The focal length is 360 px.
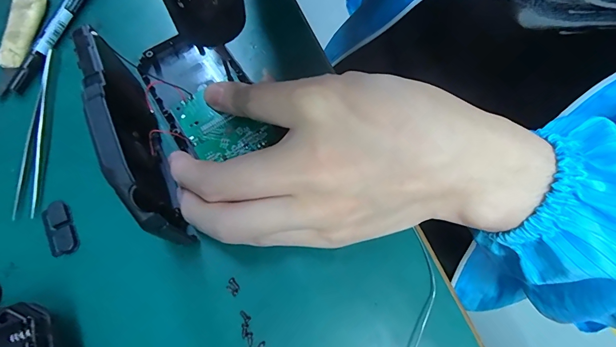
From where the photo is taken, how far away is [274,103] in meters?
0.158

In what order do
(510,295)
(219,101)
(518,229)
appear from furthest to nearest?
(510,295) > (219,101) > (518,229)

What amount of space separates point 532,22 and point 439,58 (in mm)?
105

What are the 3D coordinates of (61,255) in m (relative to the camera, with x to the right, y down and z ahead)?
(-0.132, 0.044, 0.190)

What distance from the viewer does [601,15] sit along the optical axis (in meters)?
0.190

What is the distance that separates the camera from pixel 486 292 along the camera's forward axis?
0.357 meters

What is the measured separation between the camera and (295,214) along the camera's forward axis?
155mm

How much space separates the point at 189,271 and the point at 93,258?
51 millimetres

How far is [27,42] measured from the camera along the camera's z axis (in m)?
0.228

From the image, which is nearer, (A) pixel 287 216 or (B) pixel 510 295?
(A) pixel 287 216

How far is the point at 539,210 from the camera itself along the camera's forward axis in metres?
0.170

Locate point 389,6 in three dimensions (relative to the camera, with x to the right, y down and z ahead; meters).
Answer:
(0.068, -0.139, 0.298)

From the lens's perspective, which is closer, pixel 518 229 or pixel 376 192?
pixel 376 192

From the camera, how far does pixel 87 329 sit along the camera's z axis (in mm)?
176

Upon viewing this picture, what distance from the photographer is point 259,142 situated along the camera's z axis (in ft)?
0.661

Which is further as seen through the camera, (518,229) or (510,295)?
(510,295)

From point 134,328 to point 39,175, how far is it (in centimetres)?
10.2

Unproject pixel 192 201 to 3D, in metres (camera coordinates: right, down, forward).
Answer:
(-0.055, 0.014, 0.171)

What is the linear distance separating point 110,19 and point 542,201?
0.973 feet

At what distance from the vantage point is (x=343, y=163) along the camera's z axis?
146 mm

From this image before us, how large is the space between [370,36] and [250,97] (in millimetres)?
195

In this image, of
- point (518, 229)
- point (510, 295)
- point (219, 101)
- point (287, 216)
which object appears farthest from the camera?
point (510, 295)

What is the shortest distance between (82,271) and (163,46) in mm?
140
